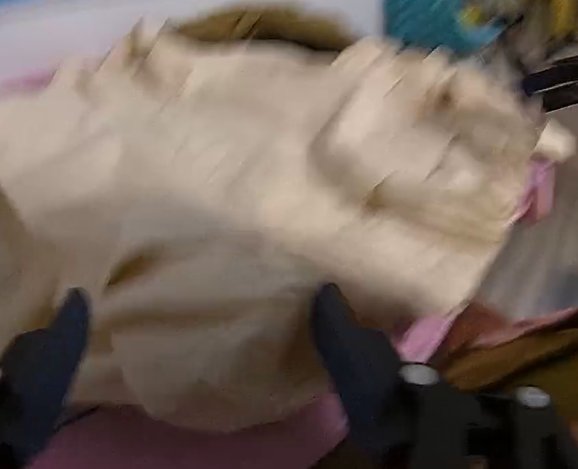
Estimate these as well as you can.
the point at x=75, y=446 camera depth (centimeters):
16
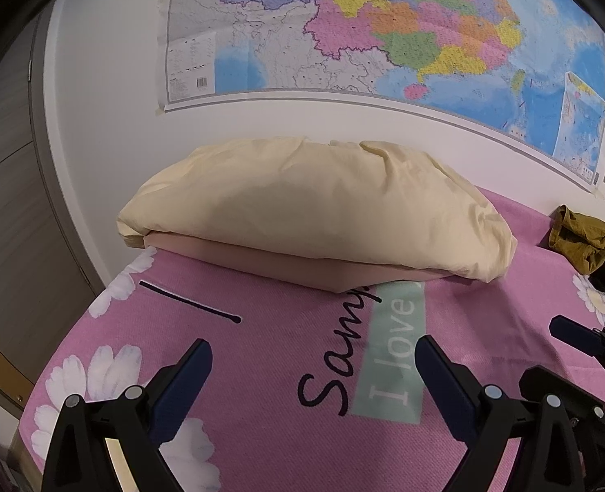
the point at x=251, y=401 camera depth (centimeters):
13
